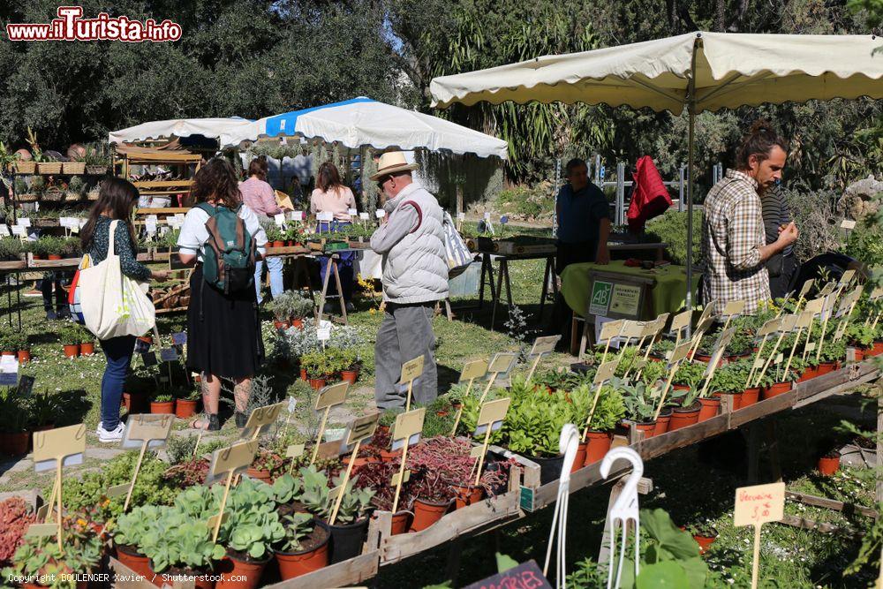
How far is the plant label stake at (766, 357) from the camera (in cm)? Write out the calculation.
Opposite edges: (773, 318), (756, 388)
Real size ≈ 33.0 cm
Size in the image = √((773 - 756)² + (388 - 318)²) = 72 px
Focal length ≈ 840 px
Distance from the camera = focal length · real size / size in the image = 840 · 33.0 / 72 = 385.0 cm
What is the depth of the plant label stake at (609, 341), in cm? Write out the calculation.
Opposite edges: (612, 319), (602, 363)
Real size ≈ 20.3 cm
Size in the image = √((612 - 602)² + (363 - 319)²) = 45 px
Distance from the camera = focal length · real size / size in the image = 840 · 20.3 / 45 = 378.9 cm
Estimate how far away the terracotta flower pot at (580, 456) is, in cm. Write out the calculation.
Opposite edges: (584, 441), (575, 471)
Real size ≈ 11.6 cm
Size in the image = √((584 - 575)² + (471 - 441)²) = 31 px
Distance from the camera = focal length · real size / size in the image = 840 · 11.6 / 31 = 314.3 cm
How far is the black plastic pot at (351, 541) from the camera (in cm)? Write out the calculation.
Opposite edges: (367, 517), (329, 563)
Real size ≈ 17.4 cm
Size in the image = √((367 - 329)² + (563 - 517)²) = 60 px
Distance from the camera = focal length · real size / size in the image = 840 · 17.4 / 60 = 243.6 cm
